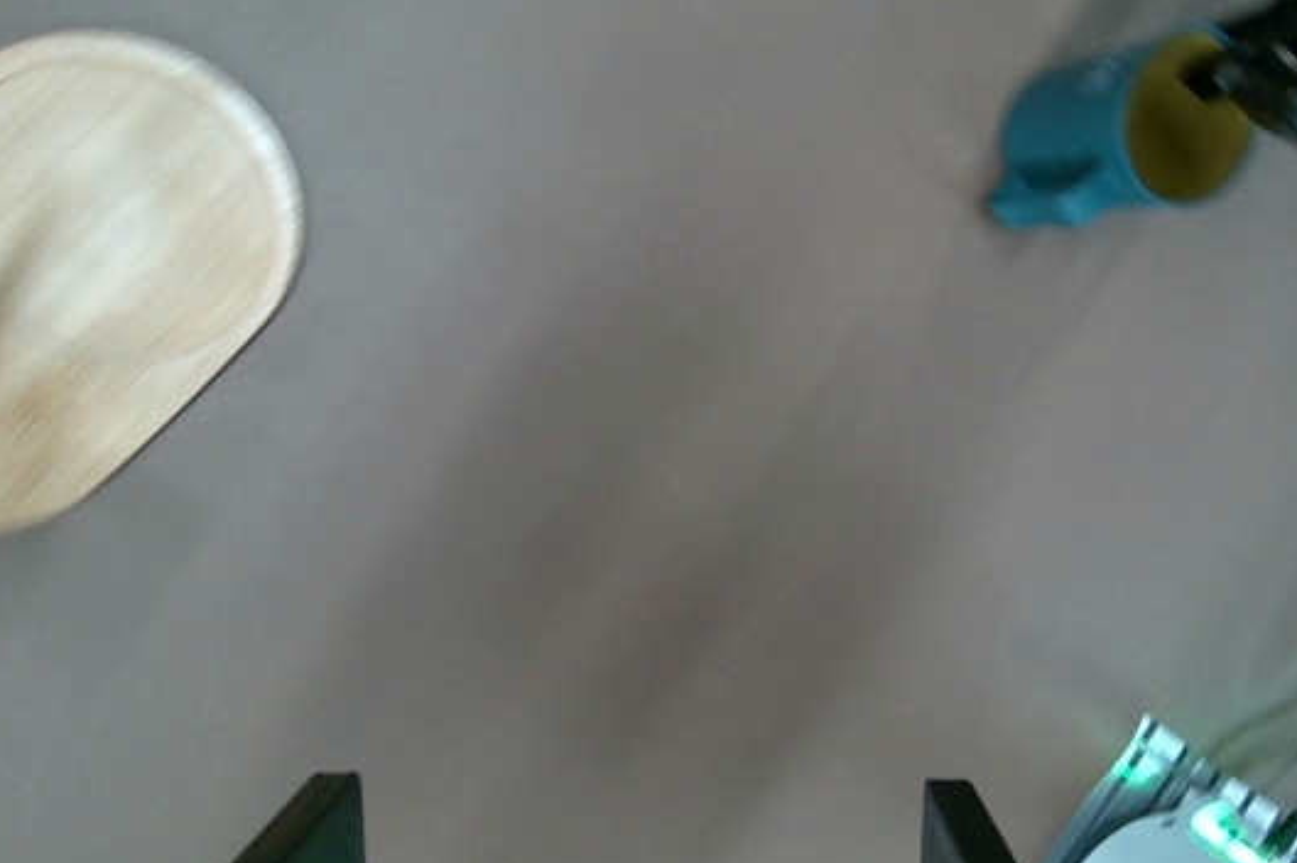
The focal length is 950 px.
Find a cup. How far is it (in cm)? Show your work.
Location: (1109, 131)
Edges: (1088, 58), (1132, 204)
Span in the image = sqrt((1132 - 1088)^2 + (204 - 58)^2) = 152 px
Real span ≈ 7.3 cm
Depth = focal length * real span / span in the image = 950 * 7.3 / 152 = 45.6 cm
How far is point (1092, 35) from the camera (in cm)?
51.0
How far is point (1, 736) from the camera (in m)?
0.402
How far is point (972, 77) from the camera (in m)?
0.491
